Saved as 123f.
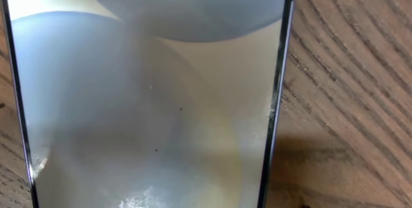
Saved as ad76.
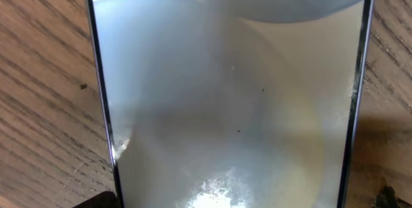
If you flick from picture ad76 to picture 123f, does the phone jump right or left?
left
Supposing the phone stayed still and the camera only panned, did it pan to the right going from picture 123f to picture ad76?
no
